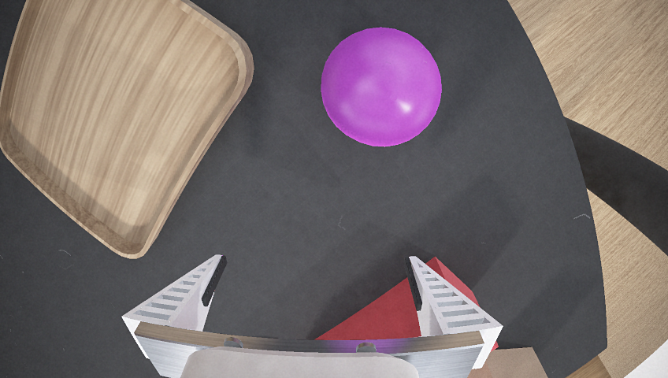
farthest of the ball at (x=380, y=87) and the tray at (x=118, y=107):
the tray
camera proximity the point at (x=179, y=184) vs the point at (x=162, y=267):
the point at (x=179, y=184)
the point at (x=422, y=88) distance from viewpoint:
8.9 centimetres
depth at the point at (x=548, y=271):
18.3 centimetres
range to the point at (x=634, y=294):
133.4 centimetres
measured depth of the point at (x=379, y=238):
16.2 centimetres
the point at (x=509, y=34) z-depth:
11.6 centimetres
